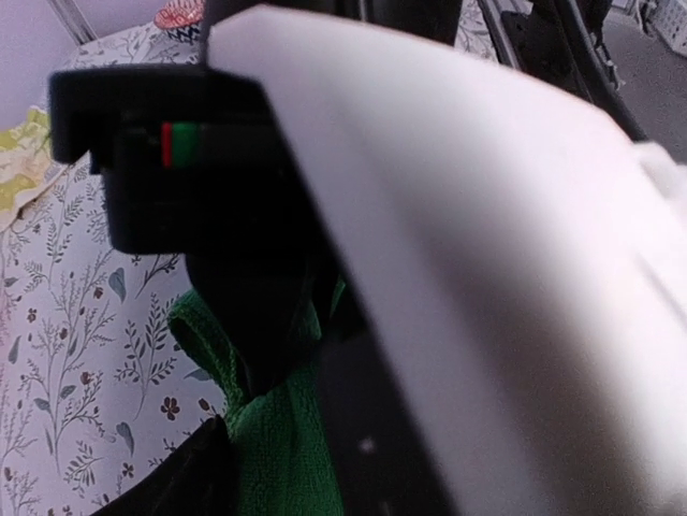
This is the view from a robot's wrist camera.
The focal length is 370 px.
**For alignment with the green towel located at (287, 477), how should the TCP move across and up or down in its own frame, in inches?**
0.6 inches left and 0.2 inches down

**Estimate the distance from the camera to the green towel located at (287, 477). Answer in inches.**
3.4 inches

